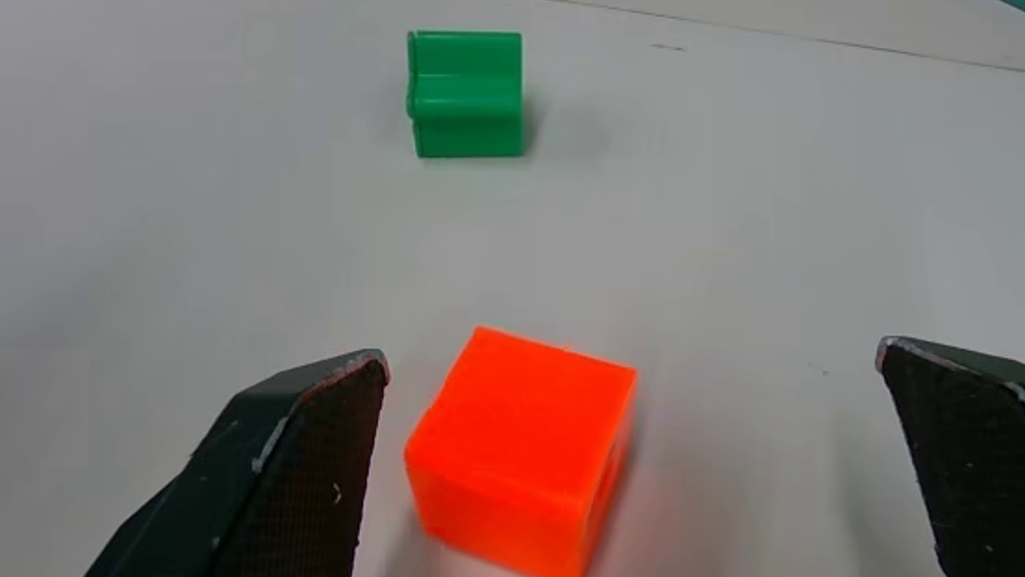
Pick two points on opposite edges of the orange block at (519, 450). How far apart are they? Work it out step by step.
Physical span ≈ 3.7 cm
Edges: (478, 556), (559, 349)
Apparent span = sqrt((559 - 478)^2 + (556 - 349)^2) = 222 px
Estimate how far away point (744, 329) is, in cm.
15.9
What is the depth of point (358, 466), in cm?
9.1
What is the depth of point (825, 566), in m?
0.122
